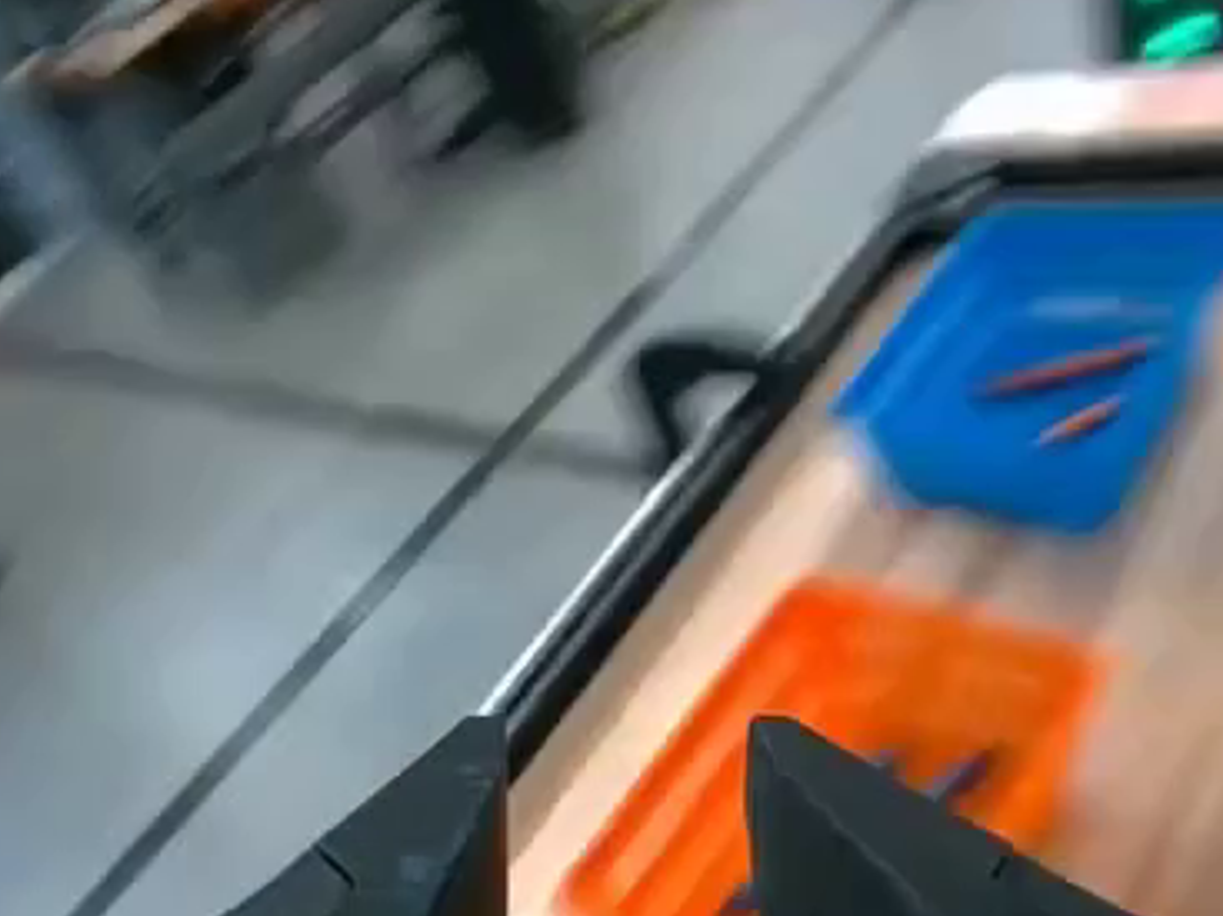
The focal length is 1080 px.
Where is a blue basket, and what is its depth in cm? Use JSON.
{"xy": [1091, 274], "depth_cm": 49.1}
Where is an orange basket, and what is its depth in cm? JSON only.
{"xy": [921, 681], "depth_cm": 37.9}
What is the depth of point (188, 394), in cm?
331.2
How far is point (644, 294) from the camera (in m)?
2.591
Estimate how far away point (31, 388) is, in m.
3.929
